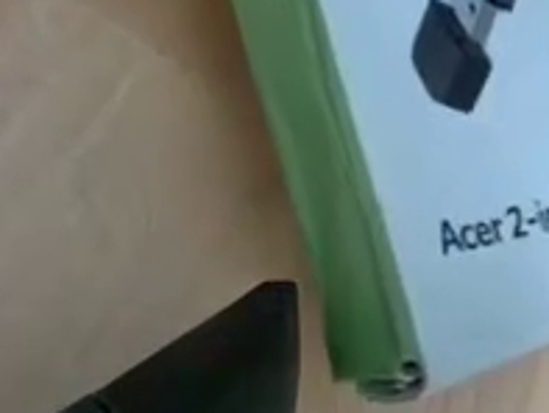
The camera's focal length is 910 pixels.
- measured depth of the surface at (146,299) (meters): 0.114
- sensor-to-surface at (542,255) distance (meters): 0.129
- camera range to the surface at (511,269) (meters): 0.124
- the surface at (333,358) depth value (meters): 0.116
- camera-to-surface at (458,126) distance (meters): 0.127
